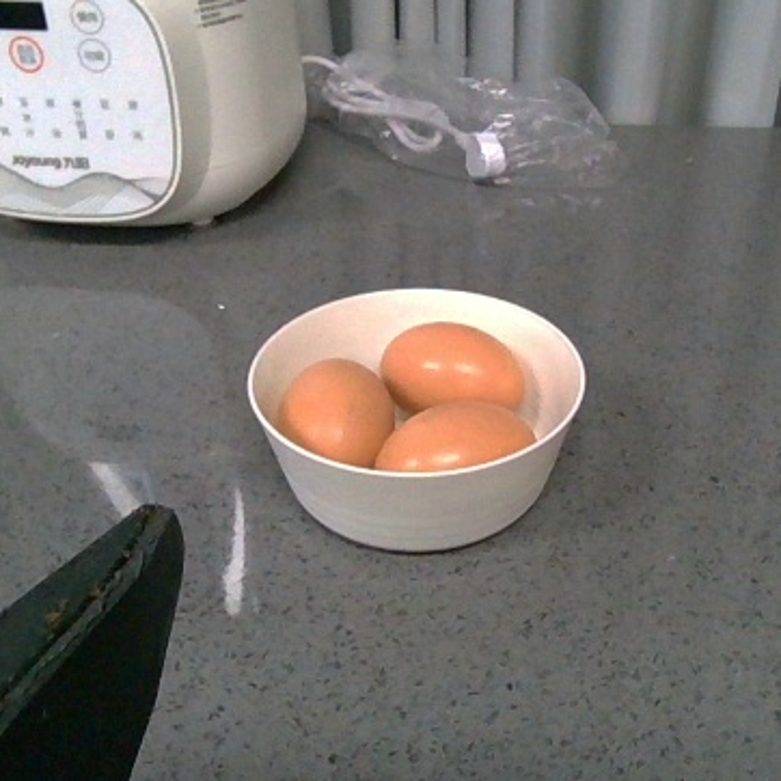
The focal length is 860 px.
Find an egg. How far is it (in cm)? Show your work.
Pixel: (454, 434)
Endpoints: (384, 444), (527, 426)
Size in the image = √((527 - 384)² + (444 - 426)²) = 144 px
Physical size ≈ 4.8 cm
Depth = focal length · physical size / size in the image = 860 · 4.8 / 144 = 28.7 cm
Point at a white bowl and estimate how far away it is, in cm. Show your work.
Pixel: (372, 508)
Endpoints: (259, 420), (570, 420)
Size in the image = 570 - 259 = 311 px
Physical size ≈ 10.7 cm
Depth = focal length · physical size / size in the image = 860 · 10.7 / 311 = 29.6 cm
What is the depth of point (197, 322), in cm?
42.4
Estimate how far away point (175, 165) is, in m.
0.46
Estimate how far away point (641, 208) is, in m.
0.56
